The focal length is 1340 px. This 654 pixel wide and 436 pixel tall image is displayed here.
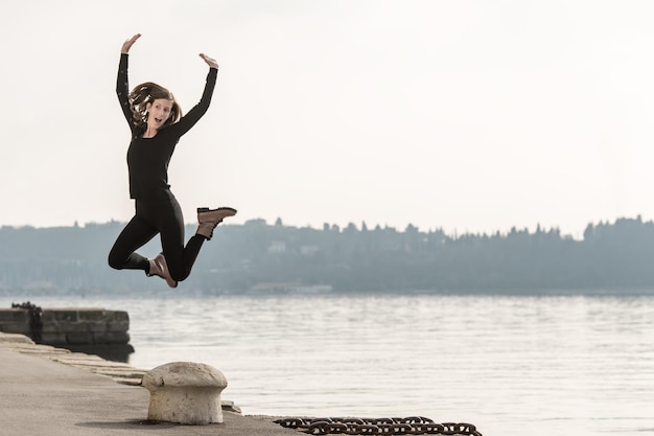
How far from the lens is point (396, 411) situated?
28.3 meters

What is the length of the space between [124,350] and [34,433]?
41.0 meters

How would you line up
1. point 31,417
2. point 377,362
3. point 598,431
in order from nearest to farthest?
point 31,417
point 598,431
point 377,362

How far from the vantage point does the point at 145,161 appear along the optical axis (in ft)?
32.3

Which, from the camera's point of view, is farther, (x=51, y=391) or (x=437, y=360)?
(x=437, y=360)

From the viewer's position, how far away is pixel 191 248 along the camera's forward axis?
9.88m

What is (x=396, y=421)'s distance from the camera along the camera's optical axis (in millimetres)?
12266

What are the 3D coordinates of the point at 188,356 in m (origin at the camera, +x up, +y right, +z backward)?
(-5.61, -5.64, -54.59)

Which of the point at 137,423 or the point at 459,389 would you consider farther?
the point at 459,389

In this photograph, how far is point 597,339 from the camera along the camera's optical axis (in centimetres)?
7362

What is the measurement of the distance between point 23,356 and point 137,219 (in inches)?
480

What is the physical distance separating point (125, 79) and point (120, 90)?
93mm

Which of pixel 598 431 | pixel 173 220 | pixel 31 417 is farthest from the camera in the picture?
pixel 598 431

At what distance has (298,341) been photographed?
6812 cm

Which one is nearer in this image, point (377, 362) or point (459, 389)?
point (459, 389)

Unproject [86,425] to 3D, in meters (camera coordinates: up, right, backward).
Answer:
(-1.74, -2.03, -11.30)

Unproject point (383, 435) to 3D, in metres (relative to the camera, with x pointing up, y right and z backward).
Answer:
(-1.89, 0.49, -11.65)

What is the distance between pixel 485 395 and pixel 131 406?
19899mm

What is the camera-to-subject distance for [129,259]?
9.95 meters

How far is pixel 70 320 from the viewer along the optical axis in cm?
5078

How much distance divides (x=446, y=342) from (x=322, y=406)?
3803 cm

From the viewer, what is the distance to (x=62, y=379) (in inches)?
674

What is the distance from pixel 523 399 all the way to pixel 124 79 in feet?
75.3
